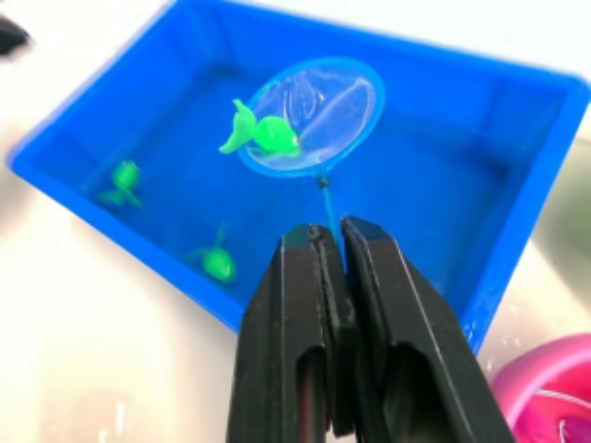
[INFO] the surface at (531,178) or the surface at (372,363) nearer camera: The surface at (372,363)
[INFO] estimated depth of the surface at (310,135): 7.3 inches
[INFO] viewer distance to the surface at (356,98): 7.2 inches
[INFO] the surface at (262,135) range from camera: 7.7 inches
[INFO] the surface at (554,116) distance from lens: 7.5 inches
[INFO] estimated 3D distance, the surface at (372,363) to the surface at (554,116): 7.8 inches
